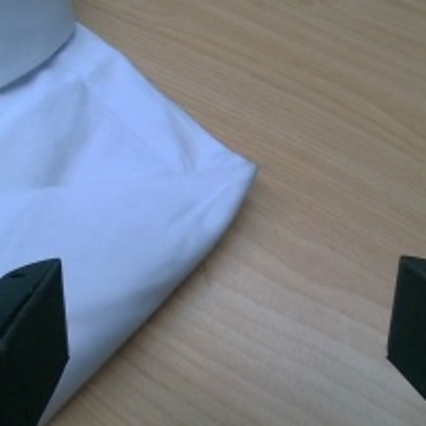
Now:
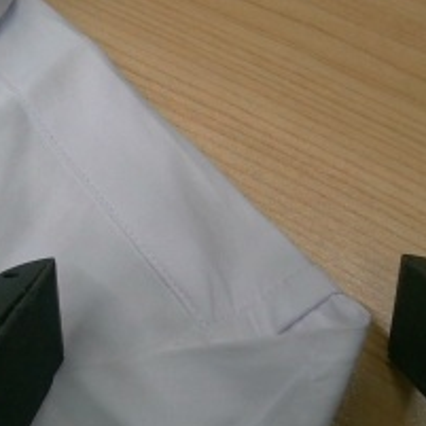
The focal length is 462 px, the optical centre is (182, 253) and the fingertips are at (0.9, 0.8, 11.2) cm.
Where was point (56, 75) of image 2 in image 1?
[102, 68]
